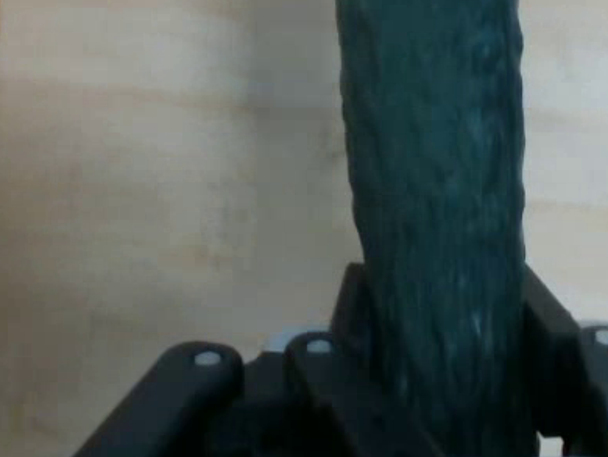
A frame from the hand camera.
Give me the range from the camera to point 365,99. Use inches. 6.7 inches.
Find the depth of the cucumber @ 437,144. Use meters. 0.164 meters.
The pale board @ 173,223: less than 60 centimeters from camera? Yes.
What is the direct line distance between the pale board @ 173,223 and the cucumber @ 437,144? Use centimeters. 11.5 centimeters.
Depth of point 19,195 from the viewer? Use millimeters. 260 millimeters.
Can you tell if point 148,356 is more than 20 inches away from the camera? No.
